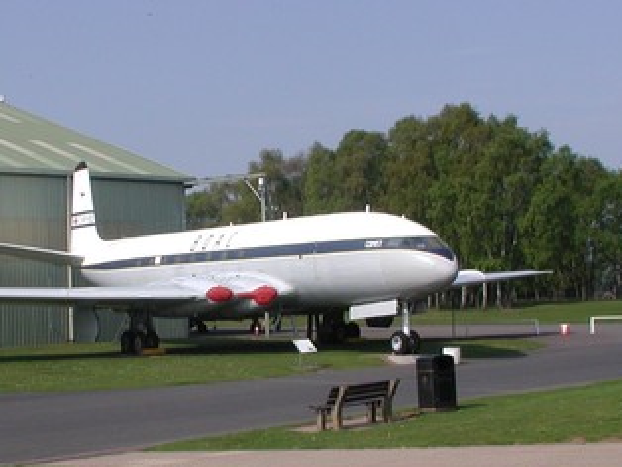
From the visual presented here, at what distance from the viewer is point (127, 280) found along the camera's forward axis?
48.4 m

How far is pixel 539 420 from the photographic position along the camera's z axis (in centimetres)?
1818

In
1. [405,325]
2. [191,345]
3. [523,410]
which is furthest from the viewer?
[191,345]

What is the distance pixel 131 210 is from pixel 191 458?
40.0 m

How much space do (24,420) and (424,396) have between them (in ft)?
23.1

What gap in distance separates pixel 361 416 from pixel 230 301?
21.1 metres

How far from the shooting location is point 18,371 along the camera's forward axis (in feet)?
115

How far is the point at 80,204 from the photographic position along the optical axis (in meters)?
50.5

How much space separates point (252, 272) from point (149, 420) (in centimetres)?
2093

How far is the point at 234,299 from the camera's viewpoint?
42128mm

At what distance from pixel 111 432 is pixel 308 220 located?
21.7 m

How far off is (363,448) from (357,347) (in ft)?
87.7

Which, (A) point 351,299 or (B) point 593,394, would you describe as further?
(A) point 351,299

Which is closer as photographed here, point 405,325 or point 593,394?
point 593,394

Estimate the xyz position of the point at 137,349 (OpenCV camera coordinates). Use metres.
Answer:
(-5.77, 3.86, 42.93)

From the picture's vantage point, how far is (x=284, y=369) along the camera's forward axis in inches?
1339

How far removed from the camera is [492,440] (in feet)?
54.2

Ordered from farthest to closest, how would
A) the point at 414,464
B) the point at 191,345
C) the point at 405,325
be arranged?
1. the point at 191,345
2. the point at 405,325
3. the point at 414,464

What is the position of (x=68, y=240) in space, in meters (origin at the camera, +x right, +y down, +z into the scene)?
(-9.89, 0.28, 52.44)

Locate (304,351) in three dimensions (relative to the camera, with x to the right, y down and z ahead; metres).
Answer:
(-0.22, 3.59, 39.56)

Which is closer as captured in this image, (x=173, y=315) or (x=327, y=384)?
(x=327, y=384)

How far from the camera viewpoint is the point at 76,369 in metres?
35.6

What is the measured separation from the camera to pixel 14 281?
5143 centimetres
